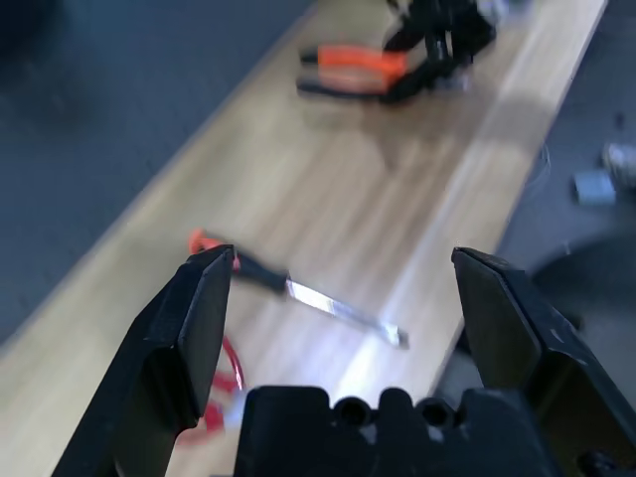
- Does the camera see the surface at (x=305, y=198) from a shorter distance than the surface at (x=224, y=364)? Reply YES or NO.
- NO
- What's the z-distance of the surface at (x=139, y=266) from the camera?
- 324 millimeters
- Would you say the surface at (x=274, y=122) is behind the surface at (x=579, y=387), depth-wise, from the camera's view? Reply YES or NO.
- YES
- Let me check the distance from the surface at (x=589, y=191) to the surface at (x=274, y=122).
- 896 millimeters
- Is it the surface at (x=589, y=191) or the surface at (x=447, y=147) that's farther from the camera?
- the surface at (x=589, y=191)
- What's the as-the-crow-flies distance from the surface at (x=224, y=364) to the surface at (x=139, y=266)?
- 113 millimeters
